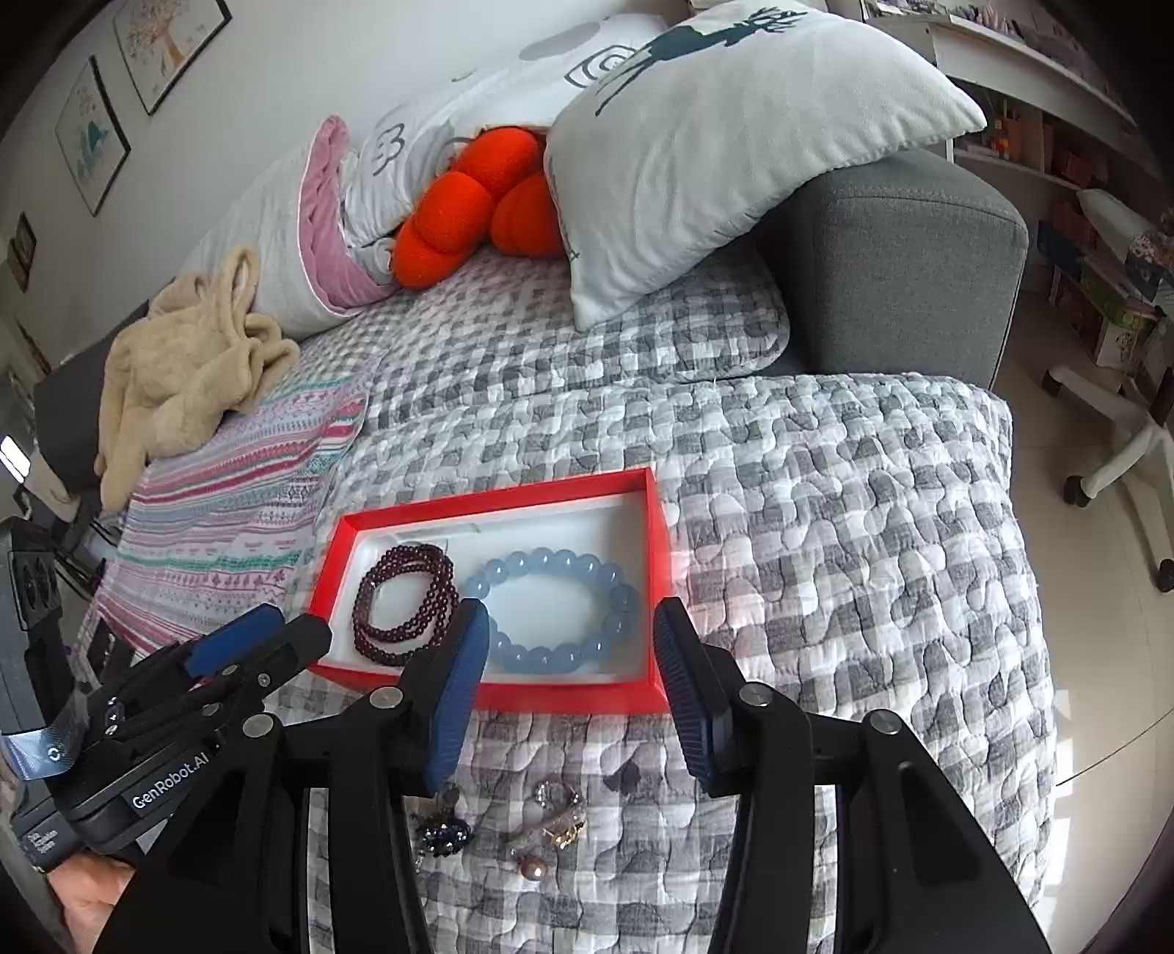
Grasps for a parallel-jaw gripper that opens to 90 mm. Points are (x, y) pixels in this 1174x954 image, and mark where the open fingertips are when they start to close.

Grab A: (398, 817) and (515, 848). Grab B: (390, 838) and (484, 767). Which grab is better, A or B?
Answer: A

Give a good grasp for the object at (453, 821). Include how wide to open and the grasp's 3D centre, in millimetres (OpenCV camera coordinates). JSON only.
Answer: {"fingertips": [[403, 862], [506, 801]], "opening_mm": 71, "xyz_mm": [-58, 160, 162]}

